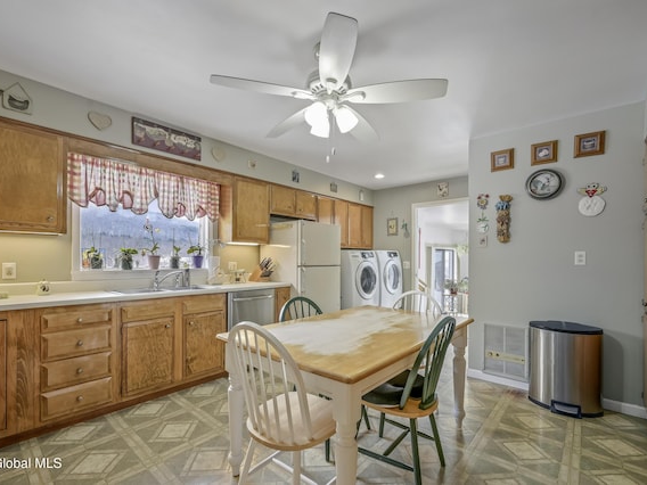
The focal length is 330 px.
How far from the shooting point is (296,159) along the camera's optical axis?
13.7 feet

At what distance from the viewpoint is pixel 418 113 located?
280cm

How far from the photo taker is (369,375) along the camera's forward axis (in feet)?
4.39

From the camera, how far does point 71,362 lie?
2190 mm

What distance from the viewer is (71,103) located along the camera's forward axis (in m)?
2.43

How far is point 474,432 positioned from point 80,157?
11.7ft

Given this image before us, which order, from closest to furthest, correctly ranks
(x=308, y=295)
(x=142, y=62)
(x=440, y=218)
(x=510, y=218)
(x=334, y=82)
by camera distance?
(x=334, y=82) → (x=142, y=62) → (x=510, y=218) → (x=308, y=295) → (x=440, y=218)

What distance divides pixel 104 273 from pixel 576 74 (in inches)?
153

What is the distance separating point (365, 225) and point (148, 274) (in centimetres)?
361

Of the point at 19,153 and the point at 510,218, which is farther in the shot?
the point at 510,218

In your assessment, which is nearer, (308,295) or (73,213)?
(73,213)

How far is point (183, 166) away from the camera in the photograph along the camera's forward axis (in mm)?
3157

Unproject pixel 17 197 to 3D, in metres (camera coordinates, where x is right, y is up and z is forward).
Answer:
(-2.11, 0.31, 2.19)

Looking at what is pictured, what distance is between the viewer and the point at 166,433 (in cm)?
216

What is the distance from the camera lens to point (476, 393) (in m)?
2.92

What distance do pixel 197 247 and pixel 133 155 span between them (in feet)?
3.55

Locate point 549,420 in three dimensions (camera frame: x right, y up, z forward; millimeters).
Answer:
(1654, -1308, 2470)

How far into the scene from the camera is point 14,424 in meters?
1.95

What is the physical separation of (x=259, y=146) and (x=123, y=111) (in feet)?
4.36

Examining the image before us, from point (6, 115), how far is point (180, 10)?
1.56 m

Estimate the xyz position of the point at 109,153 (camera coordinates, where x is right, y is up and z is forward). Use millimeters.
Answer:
(-1772, 741, 2654)

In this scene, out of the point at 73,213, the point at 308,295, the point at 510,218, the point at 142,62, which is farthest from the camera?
the point at 308,295

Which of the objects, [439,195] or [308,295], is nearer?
[308,295]
